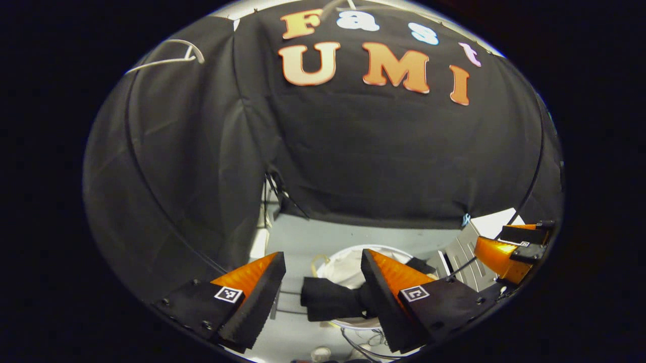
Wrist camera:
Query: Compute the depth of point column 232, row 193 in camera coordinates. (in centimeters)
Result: 74.0 centimeters
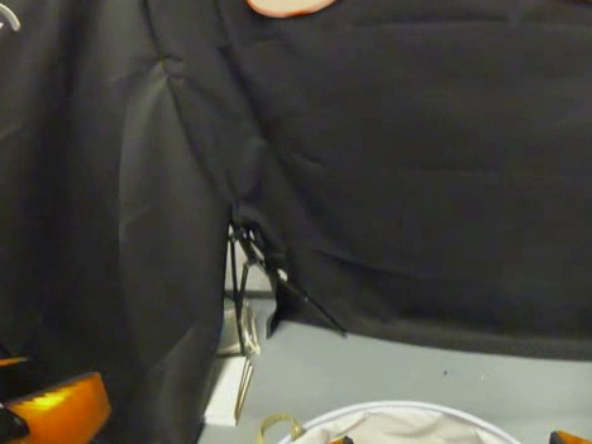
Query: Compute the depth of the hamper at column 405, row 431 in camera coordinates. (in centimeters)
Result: 51.7 centimeters
